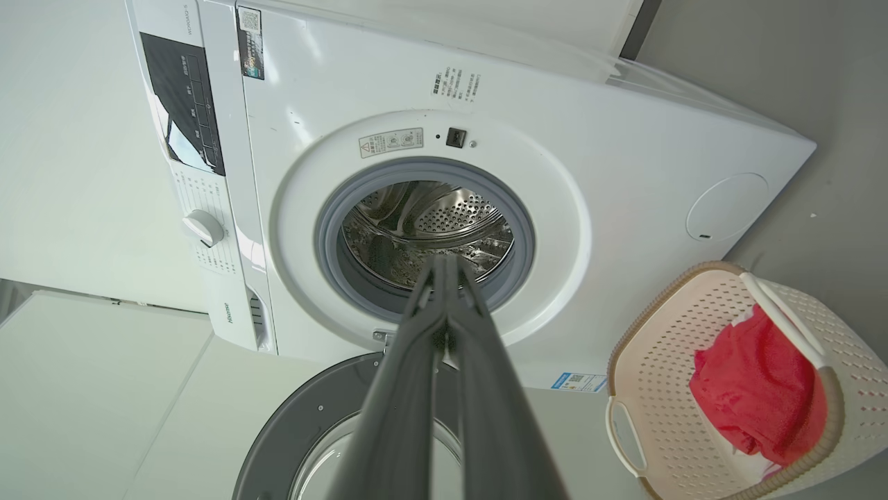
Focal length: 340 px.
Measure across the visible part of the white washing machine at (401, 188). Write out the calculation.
Real size ≈ 81.9 cm
Edges: (169, 163), (747, 227)
Size in the image = √((747 − 169)² + (227 − 163)²) = 582 px
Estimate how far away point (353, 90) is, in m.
0.373
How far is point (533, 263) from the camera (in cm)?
55.5
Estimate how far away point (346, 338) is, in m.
0.658
